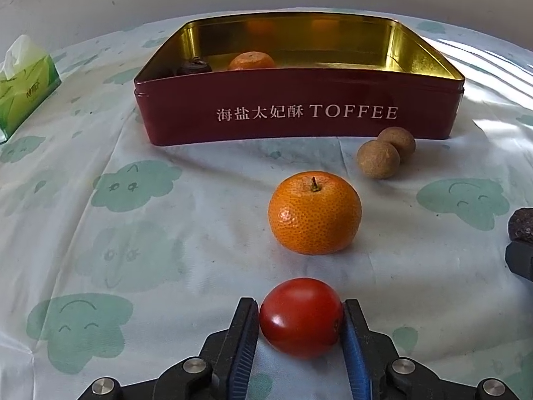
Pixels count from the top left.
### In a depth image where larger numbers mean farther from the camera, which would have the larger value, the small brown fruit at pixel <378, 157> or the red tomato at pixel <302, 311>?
the small brown fruit

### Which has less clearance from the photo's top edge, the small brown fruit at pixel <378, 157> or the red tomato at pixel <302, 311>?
the small brown fruit

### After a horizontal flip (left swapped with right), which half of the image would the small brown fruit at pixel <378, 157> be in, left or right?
left

